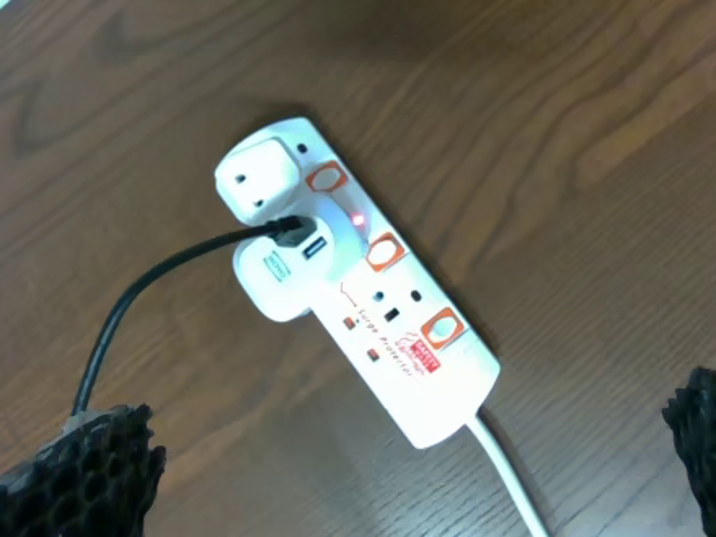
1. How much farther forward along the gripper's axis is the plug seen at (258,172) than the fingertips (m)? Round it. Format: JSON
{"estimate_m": 0.22}
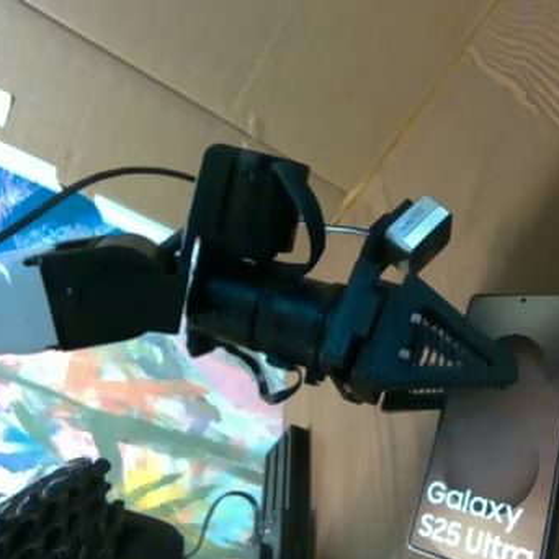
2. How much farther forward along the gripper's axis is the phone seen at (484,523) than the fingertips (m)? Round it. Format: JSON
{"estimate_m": 0.14}
